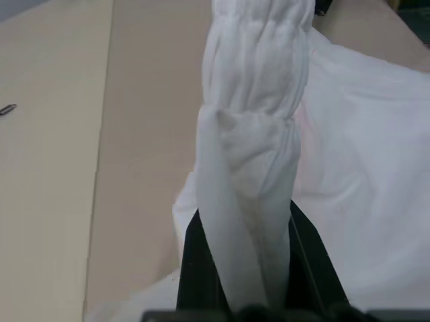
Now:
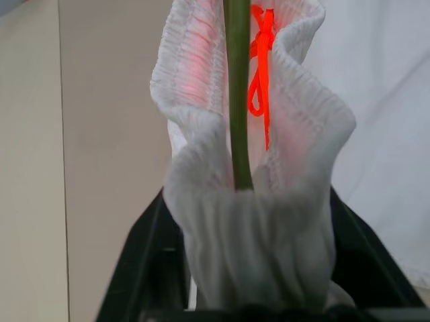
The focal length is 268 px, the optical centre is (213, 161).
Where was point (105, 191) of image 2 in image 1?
[144, 148]
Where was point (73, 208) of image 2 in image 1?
[114, 157]
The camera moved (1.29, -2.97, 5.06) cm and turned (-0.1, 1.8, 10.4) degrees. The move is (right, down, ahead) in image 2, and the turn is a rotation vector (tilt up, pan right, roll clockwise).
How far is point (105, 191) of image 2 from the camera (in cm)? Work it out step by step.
In image 1: (144, 148)
Lens distortion: small
With the camera's turn undone = (144, 148) rotated by (0.1, -1.8, -10.4) degrees = (134, 161)
Disparity in y = 161 - 191 = -30 px
Pixels from centre = 161 - 161 = 0 px
Depth = (focal length · move down - pixels from centre · move ahead) / disparity = (268 · (-2.97) - 0 · 5.06) / (-30) = (-795.96 - 0) / (-30) = -795.96 / (-30) = 26.5 cm
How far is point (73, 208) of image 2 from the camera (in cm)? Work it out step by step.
In image 1: (114, 157)
Lens distortion: small
With the camera's turn undone = (114, 157) rotated by (0.1, -1.8, -10.4) degrees = (105, 175)
Disparity in y = 175 - 208 = -33 px
Pixels from centre = 175 - 161 = 14 px
Depth = (focal length · move down - pixels from centre · move ahead) / disparity = (268 · (-2.97) - 14 · 5.06) / (-33) = (-795.96 - 70.84) / (-33) = -866.8 / (-33) = 26.3 cm
